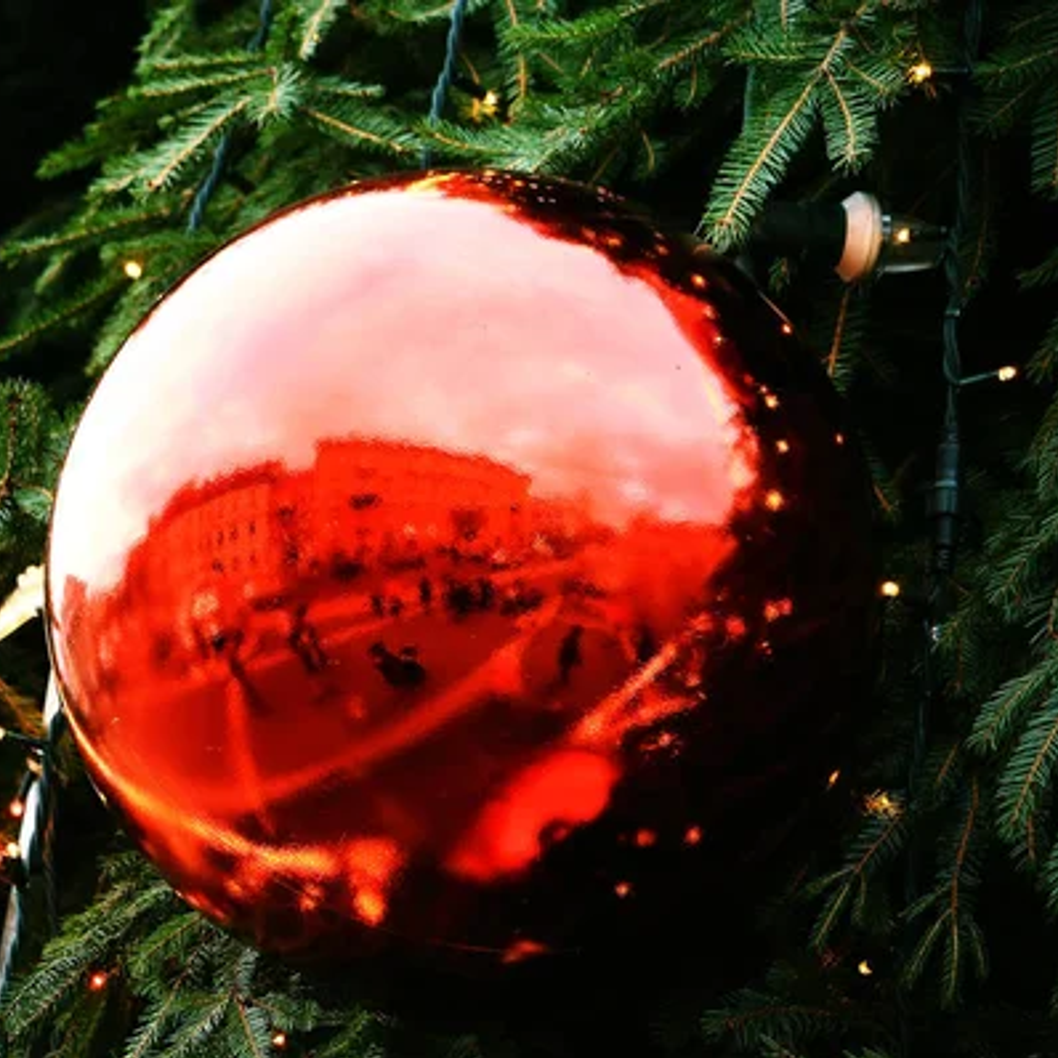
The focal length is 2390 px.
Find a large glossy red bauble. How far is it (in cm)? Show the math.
Position in the image: (455, 572)
Edge pixels: (65, 684), (854, 461)
Apparent span = sqrt((854 - 65)**2 + (684 - 461)**2) = 820 px
Actual span ~ 29.0 cm
Depth = focal length * actual span / apparent span = 2390 * 29.0 / 820 = 84.5 cm
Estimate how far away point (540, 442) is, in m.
0.822
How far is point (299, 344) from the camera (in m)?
0.858
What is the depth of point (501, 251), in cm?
86.9
